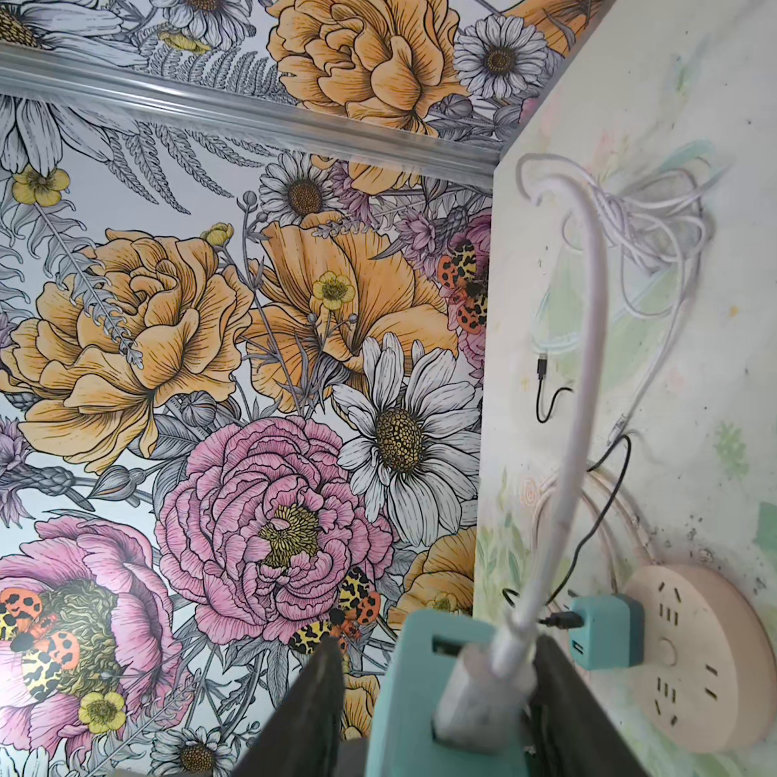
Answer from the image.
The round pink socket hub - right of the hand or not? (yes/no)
Yes.
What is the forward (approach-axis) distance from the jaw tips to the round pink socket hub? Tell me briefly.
0.106 metres along the approach axis.
